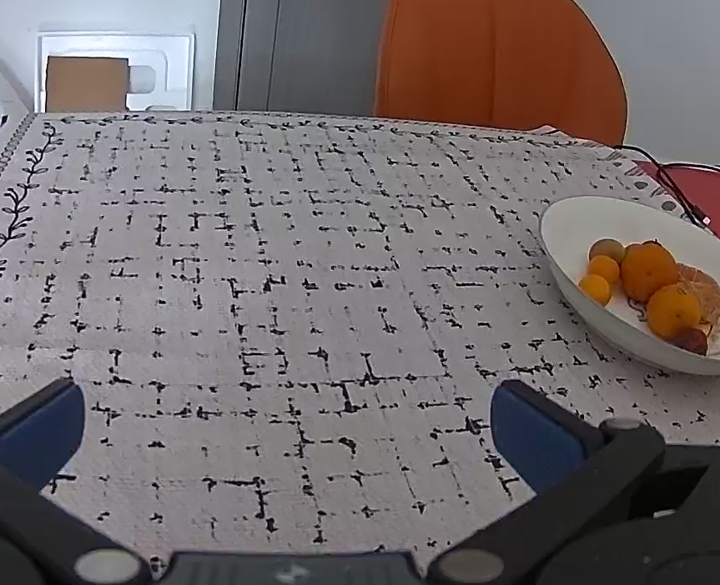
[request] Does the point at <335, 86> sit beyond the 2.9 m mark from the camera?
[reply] No.
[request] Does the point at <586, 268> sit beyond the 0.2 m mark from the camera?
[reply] Yes.
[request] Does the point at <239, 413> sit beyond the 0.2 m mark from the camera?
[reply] Yes.
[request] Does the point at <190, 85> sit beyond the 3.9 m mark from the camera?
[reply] No.
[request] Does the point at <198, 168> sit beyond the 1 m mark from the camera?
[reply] No.
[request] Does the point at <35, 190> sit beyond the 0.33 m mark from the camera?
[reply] Yes.
